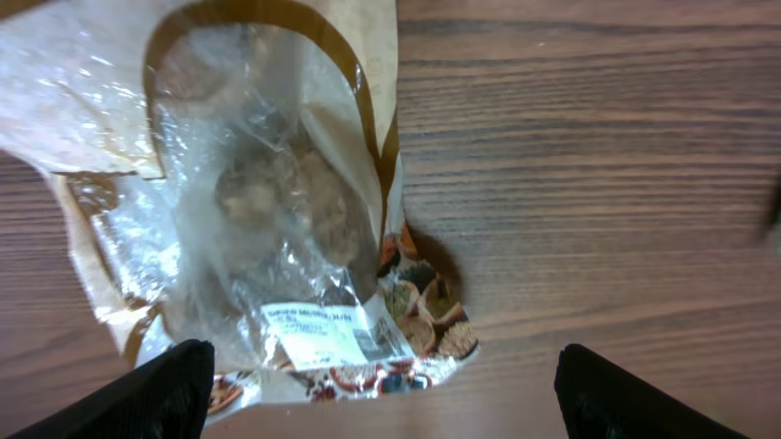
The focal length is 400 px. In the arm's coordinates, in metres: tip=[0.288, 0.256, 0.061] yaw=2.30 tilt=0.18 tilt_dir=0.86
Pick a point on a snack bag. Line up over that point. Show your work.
Snack bag: at (259, 168)
Going straight down, the gripper lands at: (384, 250)
Error right in the image: about -0.038 m
Error up in the image: about 0.026 m
Image right, in the arm's axes = (cos(yaw), sin(yaw)) = (cos(2.30), sin(2.30)) = (-0.666, 0.746)
Image up, in the arm's axes = (-sin(yaw), cos(yaw)) = (-0.746, -0.666)
Move = error right * image right + error up * image up = -0.038 * (-0.666, 0.746) + 0.026 * (-0.746, -0.666) = (0.006, -0.046) m
Target = tip + move = (0.288, 0.256) + (0.006, -0.046) = (0.294, 0.210) m
Length of the move = sqrt(0.006^2 + (-0.046)^2) = 0.046 m
Lined up to begin with (within 0.02 m)? 0.046 >= 0.02, so no
